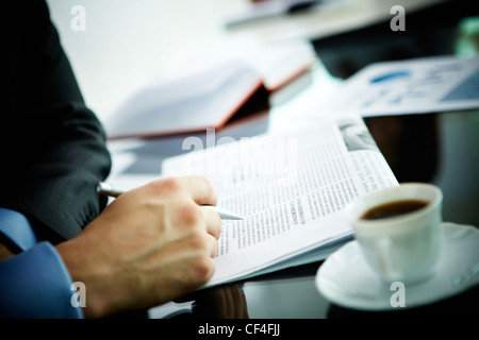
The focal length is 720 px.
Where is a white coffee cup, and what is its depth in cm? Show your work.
Position in the image: (400, 233)
Endpoints: (392, 187), (410, 284)
Size in pixels = √((410 - 392)² + (284 - 187)²) = 99 px
Actual size ≈ 6.6 cm
Distance from the camera = focal length · actual size / size in pixels = 720 · 6.6 / 99 = 48.0 cm
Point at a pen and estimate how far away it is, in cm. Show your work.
Position in the image: (118, 191)
Endpoints: (97, 187), (242, 218)
Size in pixels = √((242 - 97)² + (218 - 187)²) = 148 px
Actual size ≈ 14.7 cm
Distance from the camera = focal length · actual size / size in pixels = 720 · 14.7 / 148 = 71.5 cm
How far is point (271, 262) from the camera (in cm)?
55.2
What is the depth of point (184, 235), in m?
0.571
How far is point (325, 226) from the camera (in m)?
0.562
